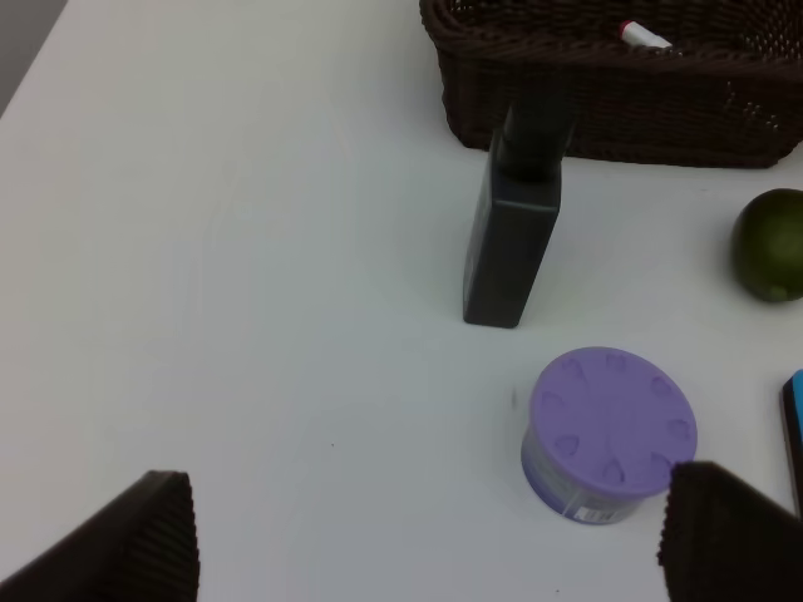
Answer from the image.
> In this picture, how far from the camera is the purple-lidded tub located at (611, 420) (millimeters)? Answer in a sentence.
The camera sees the purple-lidded tub located at (611, 420) at a depth of 350 millimeters.
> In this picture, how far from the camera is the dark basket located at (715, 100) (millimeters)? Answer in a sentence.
The camera sees the dark basket located at (715, 100) at a depth of 470 millimeters.
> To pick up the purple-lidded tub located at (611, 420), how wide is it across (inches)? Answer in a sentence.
The purple-lidded tub located at (611, 420) has a width of 3.3 inches.
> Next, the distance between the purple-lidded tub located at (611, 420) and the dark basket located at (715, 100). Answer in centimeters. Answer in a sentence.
The distance of the purple-lidded tub located at (611, 420) from the dark basket located at (715, 100) is about 23.4 centimeters.
